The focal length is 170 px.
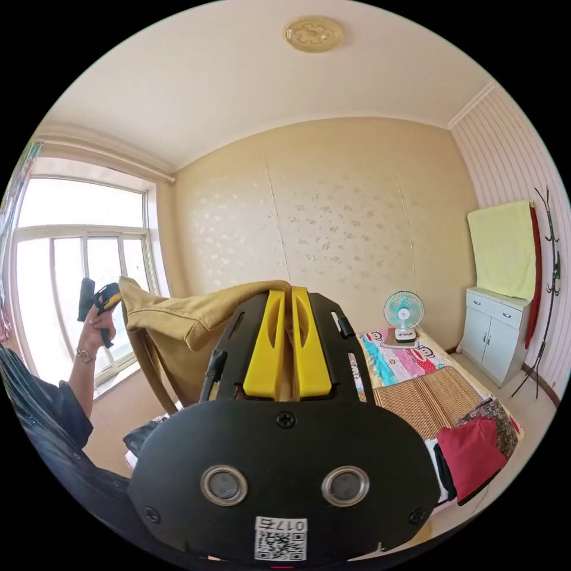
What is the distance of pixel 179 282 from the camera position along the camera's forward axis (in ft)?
6.525

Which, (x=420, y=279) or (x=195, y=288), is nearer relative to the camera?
(x=420, y=279)

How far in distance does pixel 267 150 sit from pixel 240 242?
1140 mm

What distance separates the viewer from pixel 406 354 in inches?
44.55

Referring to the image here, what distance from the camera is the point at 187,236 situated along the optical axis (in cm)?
193.7

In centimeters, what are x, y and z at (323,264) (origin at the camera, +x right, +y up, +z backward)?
(37.9, 27.2, -163.8)

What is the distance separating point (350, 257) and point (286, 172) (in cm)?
113.6

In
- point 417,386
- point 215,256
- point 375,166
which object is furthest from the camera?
point 215,256

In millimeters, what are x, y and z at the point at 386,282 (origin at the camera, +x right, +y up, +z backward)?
(1029, 88, -1535)

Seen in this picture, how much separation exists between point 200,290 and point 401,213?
2.521m

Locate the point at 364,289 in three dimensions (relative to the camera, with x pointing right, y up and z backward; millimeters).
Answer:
(803, 21, -1592)

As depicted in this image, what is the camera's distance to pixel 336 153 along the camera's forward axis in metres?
1.375

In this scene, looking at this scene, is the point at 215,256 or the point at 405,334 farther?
the point at 215,256

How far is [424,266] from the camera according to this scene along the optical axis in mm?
1406

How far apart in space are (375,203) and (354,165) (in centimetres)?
46.8

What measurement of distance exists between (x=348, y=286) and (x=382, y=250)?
50.9 cm

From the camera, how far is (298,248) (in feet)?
5.456

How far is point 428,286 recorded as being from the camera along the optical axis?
142.5cm

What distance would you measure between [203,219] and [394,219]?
7.257ft

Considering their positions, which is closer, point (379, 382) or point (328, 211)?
point (379, 382)

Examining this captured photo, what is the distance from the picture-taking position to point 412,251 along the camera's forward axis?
141.5 centimetres

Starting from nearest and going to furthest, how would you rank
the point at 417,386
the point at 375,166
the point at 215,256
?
the point at 417,386 < the point at 375,166 < the point at 215,256

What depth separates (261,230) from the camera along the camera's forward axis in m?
1.709
